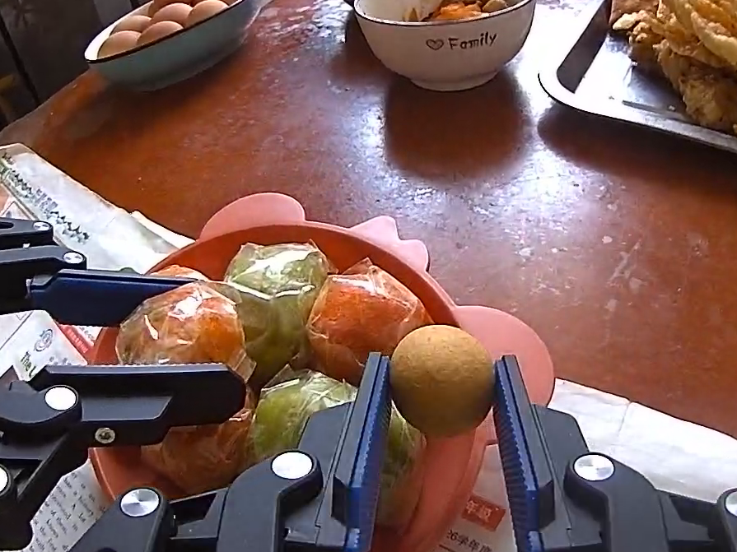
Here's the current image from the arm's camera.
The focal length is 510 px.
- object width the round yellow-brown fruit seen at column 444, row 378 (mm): 24
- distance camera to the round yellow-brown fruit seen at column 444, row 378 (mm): 109
